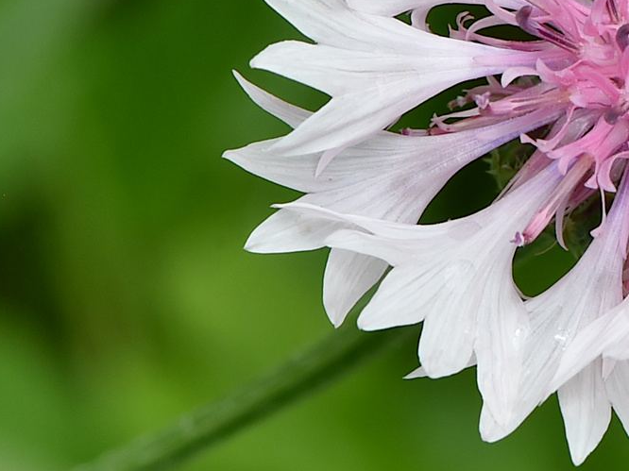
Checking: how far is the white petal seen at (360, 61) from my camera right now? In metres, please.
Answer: 0.112 meters
